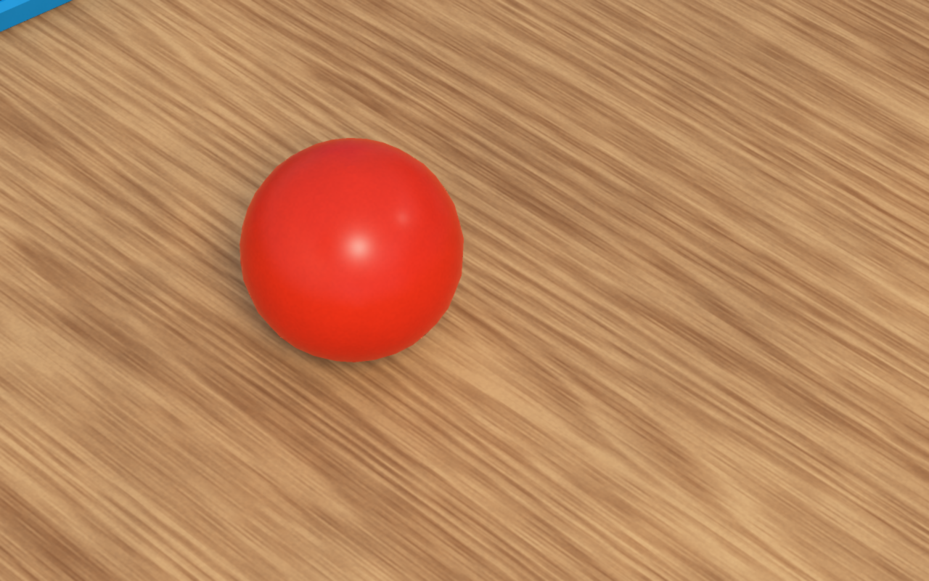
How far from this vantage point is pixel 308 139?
49.4 cm

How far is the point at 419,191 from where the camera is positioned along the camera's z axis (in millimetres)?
430

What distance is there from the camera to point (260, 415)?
44.2 cm

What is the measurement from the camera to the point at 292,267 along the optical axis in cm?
42.4

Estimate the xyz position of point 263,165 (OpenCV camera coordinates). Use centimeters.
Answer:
(-4.2, -2.6, 48.8)

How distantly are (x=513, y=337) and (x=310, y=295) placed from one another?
5.1 centimetres

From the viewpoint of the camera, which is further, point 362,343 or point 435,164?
point 435,164

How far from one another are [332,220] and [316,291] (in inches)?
0.53

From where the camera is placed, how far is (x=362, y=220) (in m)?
0.422

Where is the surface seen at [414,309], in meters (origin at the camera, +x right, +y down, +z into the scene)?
(-0.009, 0.004, 0.429)

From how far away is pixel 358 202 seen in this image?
1.388 feet

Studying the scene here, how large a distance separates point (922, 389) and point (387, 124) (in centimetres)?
12.8

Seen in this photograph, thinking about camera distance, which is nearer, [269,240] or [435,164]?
[269,240]

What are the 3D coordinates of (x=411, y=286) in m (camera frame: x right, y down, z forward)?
(-0.010, -0.001, 0.426)

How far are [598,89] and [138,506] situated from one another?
0.148 meters

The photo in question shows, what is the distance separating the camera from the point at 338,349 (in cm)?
43.3

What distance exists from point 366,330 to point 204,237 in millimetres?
60

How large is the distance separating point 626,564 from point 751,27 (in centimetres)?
15.5

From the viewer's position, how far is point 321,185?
1.395ft

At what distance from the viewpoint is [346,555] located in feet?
1.378
